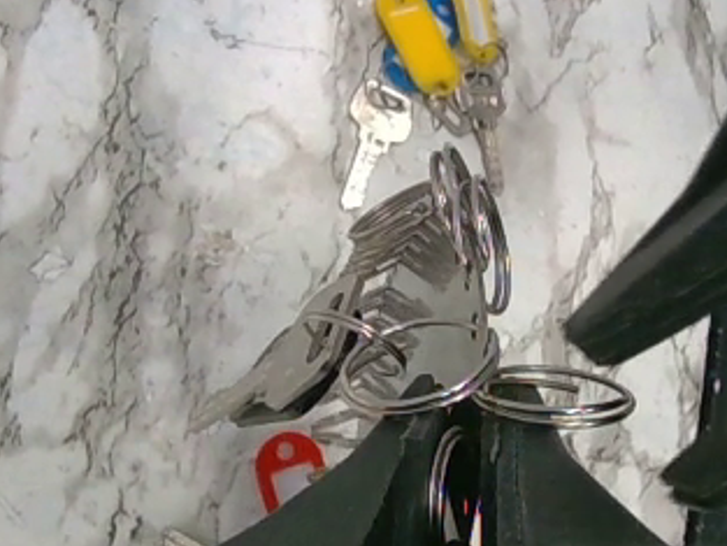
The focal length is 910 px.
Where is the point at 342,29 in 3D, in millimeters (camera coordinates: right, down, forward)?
(-7, -92, 352)

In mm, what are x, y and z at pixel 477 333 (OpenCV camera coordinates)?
(18, 10, 144)

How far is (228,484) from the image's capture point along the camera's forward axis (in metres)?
0.302

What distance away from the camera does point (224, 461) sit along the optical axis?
0.303 meters

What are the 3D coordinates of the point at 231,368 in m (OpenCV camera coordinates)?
(-0.042, 0.031, 0.309)

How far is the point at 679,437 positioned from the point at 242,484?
0.652 ft

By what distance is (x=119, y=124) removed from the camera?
309mm

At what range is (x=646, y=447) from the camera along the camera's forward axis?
0.381m

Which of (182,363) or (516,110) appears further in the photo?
(516,110)

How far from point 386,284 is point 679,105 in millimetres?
322

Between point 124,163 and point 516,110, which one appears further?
point 516,110

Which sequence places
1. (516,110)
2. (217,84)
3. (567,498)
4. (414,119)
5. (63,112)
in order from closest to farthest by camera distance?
(567,498)
(63,112)
(217,84)
(414,119)
(516,110)

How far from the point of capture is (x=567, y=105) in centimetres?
39.6

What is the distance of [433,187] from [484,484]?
3.14 inches

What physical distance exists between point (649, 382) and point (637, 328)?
0.971 ft

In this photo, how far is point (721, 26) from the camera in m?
0.454

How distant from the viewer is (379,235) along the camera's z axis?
0.167 meters

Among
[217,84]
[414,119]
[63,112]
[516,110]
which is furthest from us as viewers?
[516,110]

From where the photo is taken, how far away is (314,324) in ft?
0.542

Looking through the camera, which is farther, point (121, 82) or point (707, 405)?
point (707, 405)

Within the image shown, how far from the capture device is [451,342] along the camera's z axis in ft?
0.471

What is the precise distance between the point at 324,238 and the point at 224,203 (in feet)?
0.122
